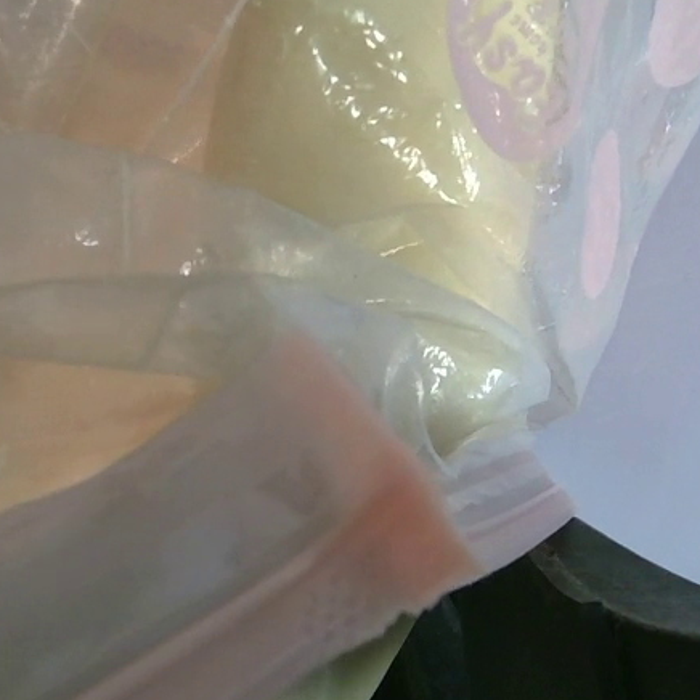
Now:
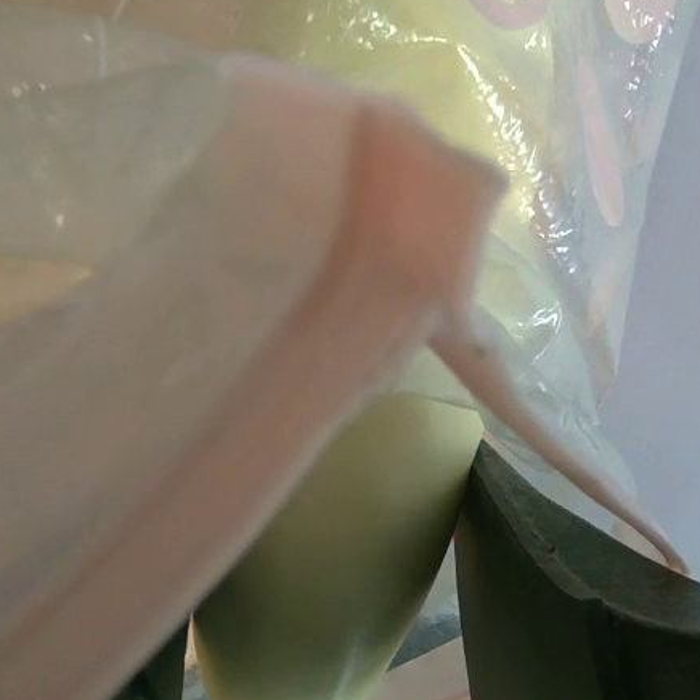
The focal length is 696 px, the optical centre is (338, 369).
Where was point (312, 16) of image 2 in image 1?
out of view
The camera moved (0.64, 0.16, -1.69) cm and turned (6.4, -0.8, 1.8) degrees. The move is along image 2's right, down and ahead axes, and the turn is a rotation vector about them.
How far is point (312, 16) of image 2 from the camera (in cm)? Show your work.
Same point in image 1: out of view, so can't triangulate
Estimated depth ≈ 21.8 cm
